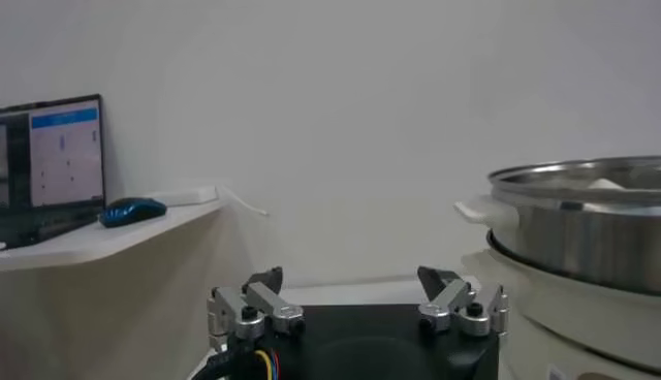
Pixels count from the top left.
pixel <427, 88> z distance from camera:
62 cm
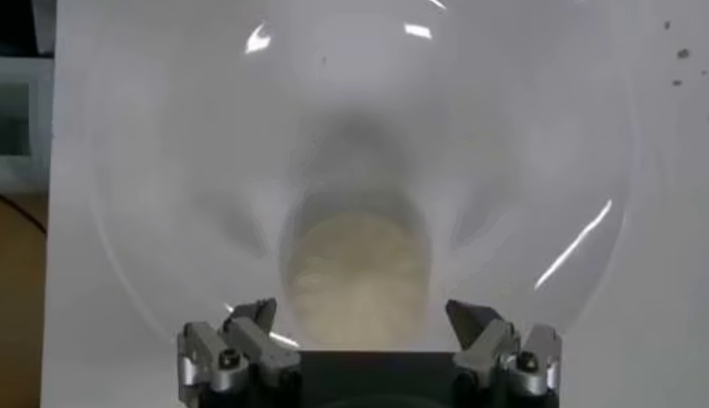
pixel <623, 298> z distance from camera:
29 cm
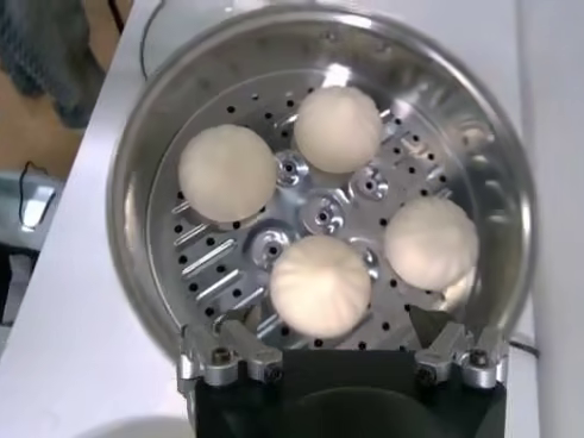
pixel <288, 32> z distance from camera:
31 cm
